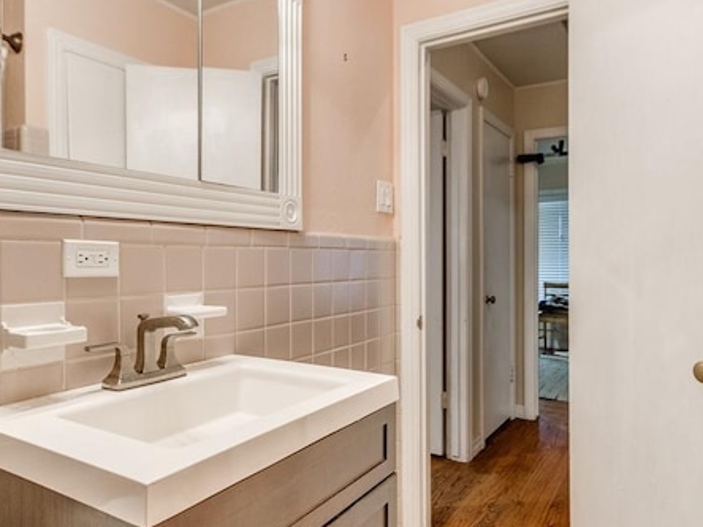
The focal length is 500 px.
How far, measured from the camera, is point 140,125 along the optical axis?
1114 millimetres

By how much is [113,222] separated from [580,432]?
1496mm

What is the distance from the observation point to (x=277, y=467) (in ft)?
2.56

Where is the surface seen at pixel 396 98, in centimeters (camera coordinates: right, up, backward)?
(19, 68, -205)

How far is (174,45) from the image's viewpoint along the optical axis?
1.19 metres

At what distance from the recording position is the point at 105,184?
3.38 feet

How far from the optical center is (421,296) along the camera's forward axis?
2010 millimetres

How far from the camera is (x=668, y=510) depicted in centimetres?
133

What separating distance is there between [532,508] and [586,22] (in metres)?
2.04

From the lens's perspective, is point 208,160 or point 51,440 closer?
point 51,440

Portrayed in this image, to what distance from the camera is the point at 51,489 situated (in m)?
0.68

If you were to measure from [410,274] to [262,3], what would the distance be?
1105 millimetres

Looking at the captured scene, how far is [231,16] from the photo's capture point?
1.31 meters

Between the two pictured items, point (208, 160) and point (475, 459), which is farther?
point (475, 459)

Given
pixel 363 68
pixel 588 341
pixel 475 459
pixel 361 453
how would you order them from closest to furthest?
pixel 361 453 → pixel 588 341 → pixel 363 68 → pixel 475 459

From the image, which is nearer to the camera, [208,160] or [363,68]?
[208,160]

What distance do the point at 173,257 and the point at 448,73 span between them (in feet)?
6.61

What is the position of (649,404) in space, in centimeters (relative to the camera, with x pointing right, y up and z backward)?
(82, -39, -137)

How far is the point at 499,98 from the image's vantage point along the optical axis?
11.3ft

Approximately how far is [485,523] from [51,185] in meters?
2.13

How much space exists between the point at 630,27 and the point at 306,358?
1.35 m

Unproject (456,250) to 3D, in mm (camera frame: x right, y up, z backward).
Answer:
(610, 76, -2892)

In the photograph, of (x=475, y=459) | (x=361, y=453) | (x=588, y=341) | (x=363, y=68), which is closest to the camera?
(x=361, y=453)
